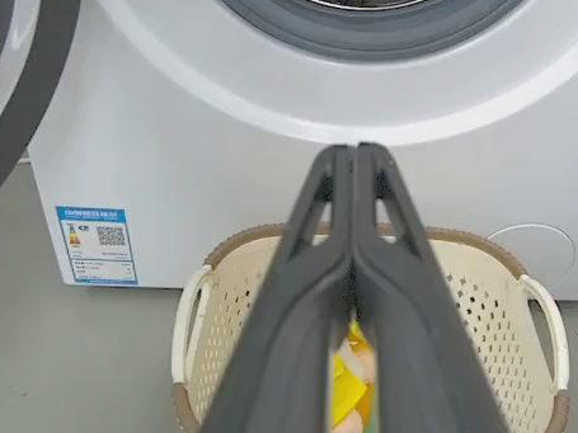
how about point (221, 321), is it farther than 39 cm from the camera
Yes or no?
Yes.

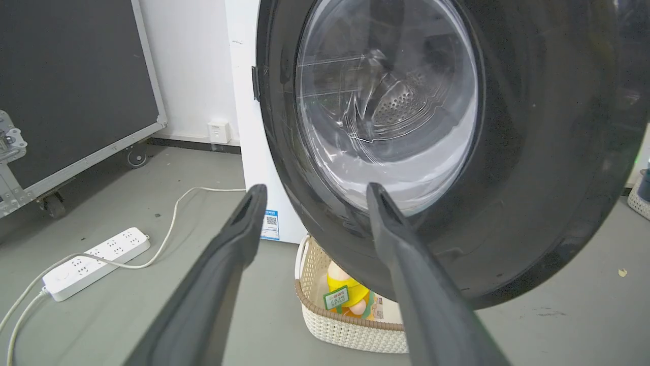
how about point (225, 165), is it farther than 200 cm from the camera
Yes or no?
No.

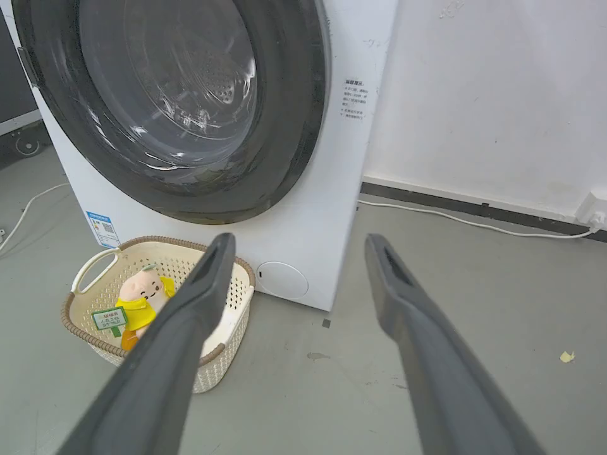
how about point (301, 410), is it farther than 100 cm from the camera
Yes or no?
No.

